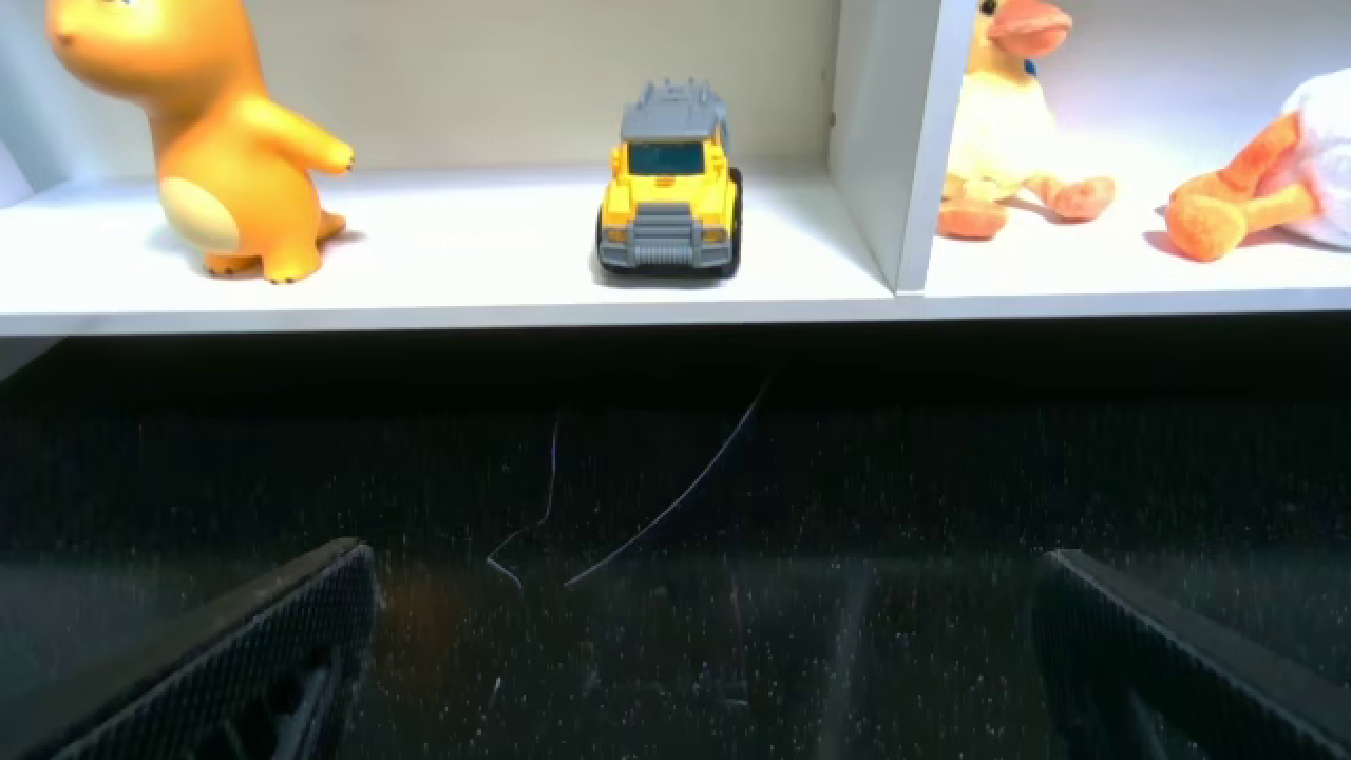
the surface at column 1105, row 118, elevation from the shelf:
2.3 centimetres.
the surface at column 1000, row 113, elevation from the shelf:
5.1 centimetres.
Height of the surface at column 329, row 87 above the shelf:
5.3 centimetres.
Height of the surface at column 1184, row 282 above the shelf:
0.0 centimetres.
